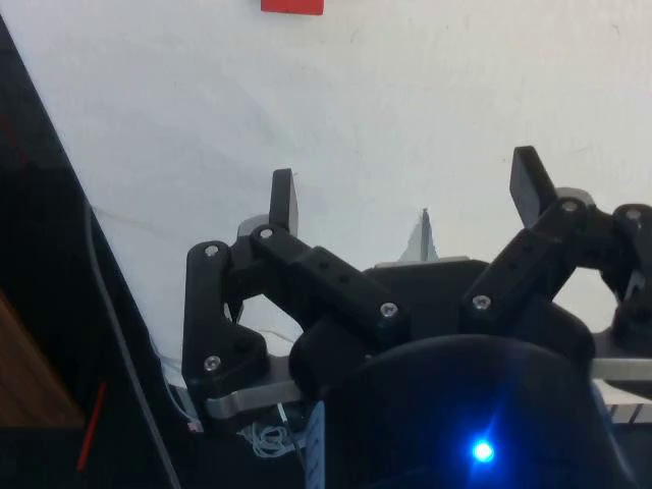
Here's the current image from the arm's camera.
Prompt: Is the surface at [602, 117] farther from the camera than the surface at [77, 277]?
Response: No.

Prompt: In three-dimensional space, how far apart are the surface at [463, 228] and the surface at [602, 117]? In centimetres, please.
Response: 18.8 cm.

Prompt: Give the 3D distance separating the surface at [518, 57] and the surface at [590, 16]. In centimetres, please.
Response: 6.6 cm.

Prompt: Is the distance from the camera to the surface at [463, 228] greater than the distance to the surface at [18, 124]?
Response: No.

Prompt: Camera-to-surface at [518, 57] range? In centimetres, please.
Response: 56.9 cm.

Prompt: Guess how far the surface at [590, 16] is from the lens. In centimetres, please.
Response: 54.1 cm.

Prompt: From this vantage point, how far off is the surface at [198, 84]? In centimetres, please.
Response: 59.4 cm.

Prompt: How far is the surface at [198, 84] located from the surface at [77, 277]? In centimetres, please.
Response: 83.2 cm.

